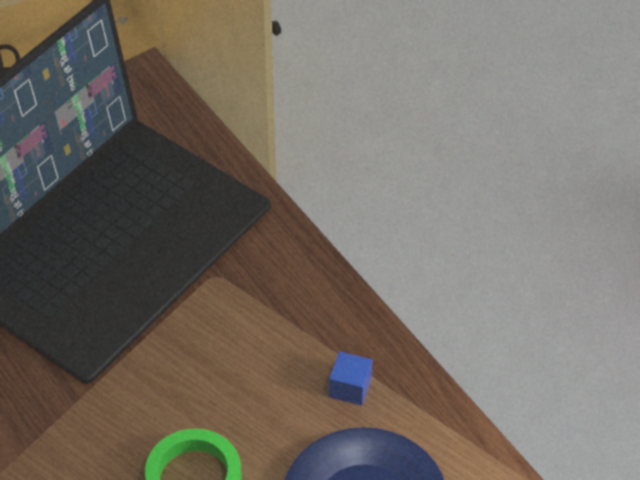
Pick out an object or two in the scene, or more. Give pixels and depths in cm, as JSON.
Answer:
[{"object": "laptop", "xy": [99, 202], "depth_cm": 208.8}]

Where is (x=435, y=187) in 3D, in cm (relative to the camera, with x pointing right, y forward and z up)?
(22.2, 325.8, 10.1)

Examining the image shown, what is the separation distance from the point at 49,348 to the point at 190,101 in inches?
16.76

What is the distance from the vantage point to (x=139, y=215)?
2.08 m

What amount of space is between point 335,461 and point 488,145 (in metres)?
1.56

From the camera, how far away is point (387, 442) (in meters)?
1.87

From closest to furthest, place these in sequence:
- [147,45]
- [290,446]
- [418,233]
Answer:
1. [290,446]
2. [418,233]
3. [147,45]

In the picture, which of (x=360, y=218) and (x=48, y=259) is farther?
(x=360, y=218)

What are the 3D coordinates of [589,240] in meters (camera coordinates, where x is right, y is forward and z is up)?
(0.505, 3.177, -0.001)

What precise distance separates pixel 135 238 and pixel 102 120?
16.8 cm

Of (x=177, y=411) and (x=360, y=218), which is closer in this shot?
(x=177, y=411)

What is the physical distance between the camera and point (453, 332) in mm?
3045

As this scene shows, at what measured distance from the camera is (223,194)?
209.8 centimetres

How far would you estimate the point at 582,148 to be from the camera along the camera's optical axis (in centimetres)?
332.1

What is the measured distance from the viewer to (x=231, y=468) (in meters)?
1.84

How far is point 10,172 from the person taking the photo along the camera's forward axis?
6.613ft

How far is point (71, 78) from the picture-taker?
203.5cm

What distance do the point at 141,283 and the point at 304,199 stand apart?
1247mm
